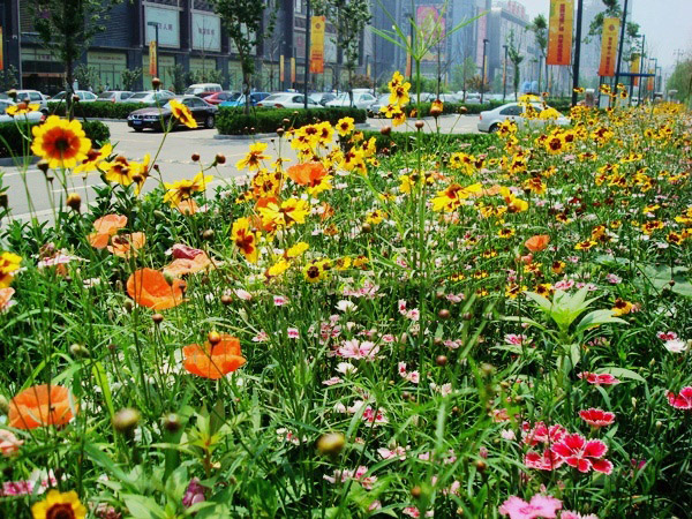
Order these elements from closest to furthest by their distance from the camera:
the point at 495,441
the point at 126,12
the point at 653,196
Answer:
the point at 495,441
the point at 653,196
the point at 126,12

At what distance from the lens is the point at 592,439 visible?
137cm

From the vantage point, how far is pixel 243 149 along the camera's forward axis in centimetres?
1507

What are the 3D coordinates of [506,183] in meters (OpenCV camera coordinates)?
(1.14, -0.53, 5.07)

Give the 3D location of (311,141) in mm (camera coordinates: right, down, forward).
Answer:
(-139, -483, 2928)

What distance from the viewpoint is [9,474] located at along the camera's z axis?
1116 millimetres

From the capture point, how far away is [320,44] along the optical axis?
3008 cm

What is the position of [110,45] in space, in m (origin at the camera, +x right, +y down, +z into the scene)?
(-13.06, -11.84, 39.66)

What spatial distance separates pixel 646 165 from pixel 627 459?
16.6 ft

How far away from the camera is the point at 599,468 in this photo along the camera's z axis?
1288 mm

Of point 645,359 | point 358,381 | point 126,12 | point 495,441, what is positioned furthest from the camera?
point 126,12

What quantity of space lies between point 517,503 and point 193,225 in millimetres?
1270

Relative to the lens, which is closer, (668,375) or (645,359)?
(668,375)

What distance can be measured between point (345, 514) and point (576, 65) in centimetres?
1722

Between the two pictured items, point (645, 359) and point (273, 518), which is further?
point (645, 359)

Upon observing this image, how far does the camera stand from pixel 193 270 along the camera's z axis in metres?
1.68

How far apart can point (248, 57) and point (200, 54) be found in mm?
28527

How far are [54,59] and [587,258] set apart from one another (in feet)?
129

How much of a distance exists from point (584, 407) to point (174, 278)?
3.38 feet

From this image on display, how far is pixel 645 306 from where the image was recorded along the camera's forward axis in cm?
229

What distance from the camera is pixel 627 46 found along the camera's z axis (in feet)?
236

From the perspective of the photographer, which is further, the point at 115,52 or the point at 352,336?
the point at 115,52

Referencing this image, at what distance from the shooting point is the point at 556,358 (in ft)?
6.58
